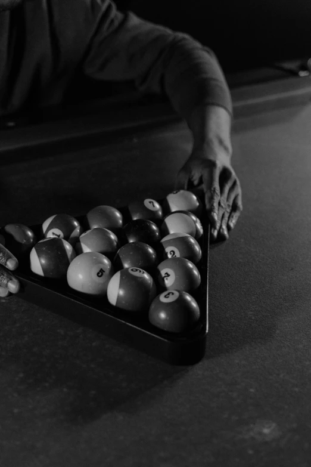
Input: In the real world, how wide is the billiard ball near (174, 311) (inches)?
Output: Just about 2.2 inches.
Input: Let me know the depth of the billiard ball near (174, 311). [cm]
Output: It's 84.5 centimeters away.
